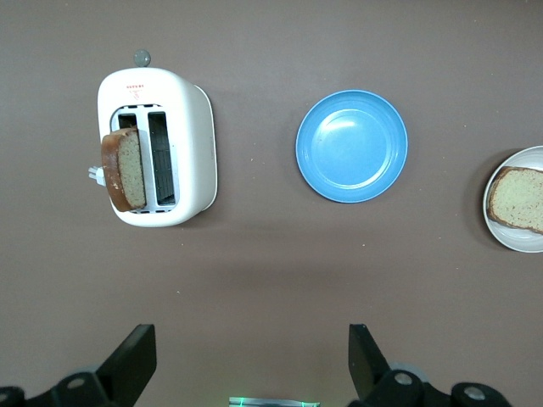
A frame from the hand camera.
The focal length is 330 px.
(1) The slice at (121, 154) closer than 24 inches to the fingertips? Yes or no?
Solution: Yes
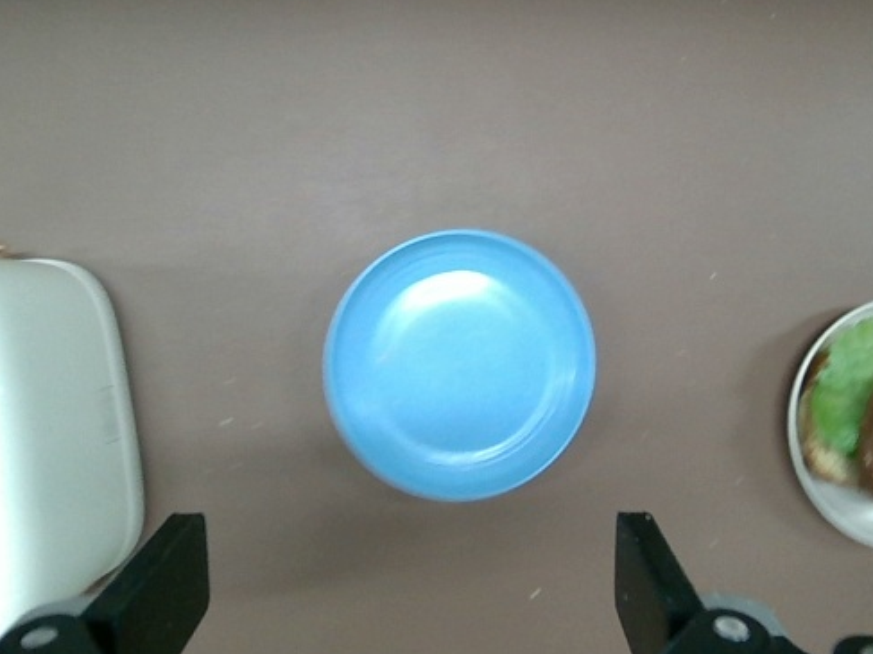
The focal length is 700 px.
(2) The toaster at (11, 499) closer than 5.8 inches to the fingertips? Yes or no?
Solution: No
